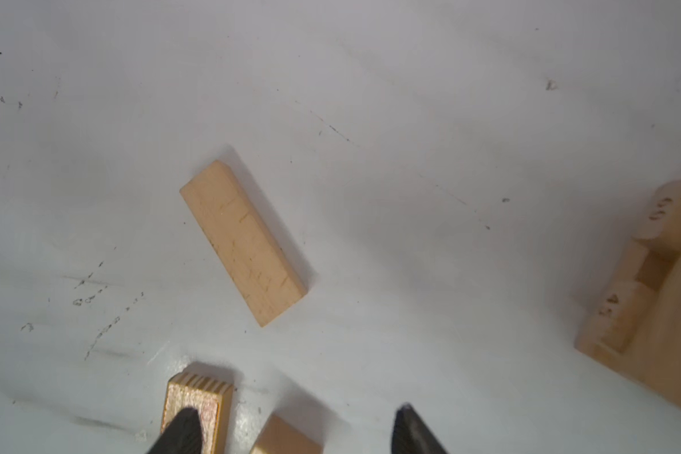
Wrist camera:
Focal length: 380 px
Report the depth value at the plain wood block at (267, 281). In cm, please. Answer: The plain wood block at (267, 281) sits about 17.8 centimetres away.
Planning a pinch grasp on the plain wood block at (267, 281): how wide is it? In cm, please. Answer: Best guess: 2.7 centimetres.
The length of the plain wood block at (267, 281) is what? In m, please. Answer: I'd put the plain wood block at (267, 281) at 0.074 metres.
